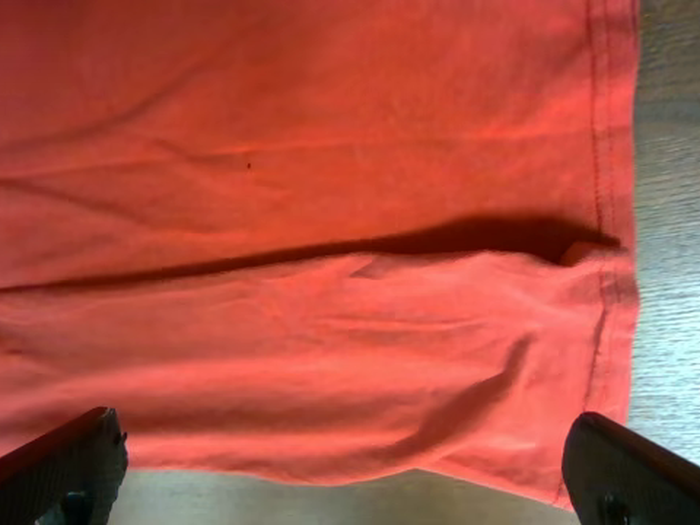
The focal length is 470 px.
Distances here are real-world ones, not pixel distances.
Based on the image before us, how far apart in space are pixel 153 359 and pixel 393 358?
0.152 meters

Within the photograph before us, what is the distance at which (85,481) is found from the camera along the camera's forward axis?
0.081m

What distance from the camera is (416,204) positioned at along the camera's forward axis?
0.742 ft

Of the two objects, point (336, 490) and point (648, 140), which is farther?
point (336, 490)

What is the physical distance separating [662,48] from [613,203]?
2.46 inches

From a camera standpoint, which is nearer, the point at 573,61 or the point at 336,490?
the point at 573,61

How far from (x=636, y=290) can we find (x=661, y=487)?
0.174m

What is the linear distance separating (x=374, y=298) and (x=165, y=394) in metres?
0.158

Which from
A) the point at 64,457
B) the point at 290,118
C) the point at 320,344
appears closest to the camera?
the point at 64,457

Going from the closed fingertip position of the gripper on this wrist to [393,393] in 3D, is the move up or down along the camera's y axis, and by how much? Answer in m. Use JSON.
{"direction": "down", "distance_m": 0.039}

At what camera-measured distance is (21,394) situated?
33.5 centimetres

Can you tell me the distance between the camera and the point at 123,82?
9.28 inches

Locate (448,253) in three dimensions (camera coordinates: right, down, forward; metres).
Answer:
(0.048, -0.005, 0.231)

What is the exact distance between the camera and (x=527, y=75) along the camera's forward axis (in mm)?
197

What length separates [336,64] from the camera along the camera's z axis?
0.212 meters

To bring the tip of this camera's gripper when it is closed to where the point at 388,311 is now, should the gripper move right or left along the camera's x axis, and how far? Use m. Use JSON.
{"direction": "right", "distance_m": 0.022}

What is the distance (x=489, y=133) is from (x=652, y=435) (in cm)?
17.6

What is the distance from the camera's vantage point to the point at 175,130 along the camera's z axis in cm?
23.9

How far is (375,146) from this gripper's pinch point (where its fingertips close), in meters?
0.154

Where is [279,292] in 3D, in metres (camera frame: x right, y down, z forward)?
(-0.039, 0.016, 0.259)

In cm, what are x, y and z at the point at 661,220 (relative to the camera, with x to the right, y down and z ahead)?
(13.5, -1.8, 20.5)

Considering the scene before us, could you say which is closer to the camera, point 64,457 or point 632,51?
point 64,457

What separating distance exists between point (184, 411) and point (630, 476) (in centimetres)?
28.3

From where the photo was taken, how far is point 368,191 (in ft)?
0.751

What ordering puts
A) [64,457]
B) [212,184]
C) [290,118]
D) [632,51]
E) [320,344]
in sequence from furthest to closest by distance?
[320,344] > [212,184] > [290,118] > [632,51] > [64,457]

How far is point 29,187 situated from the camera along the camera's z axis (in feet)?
0.888

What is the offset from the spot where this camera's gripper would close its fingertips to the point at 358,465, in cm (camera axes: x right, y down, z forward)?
(0.6, 9.1, 19.6)
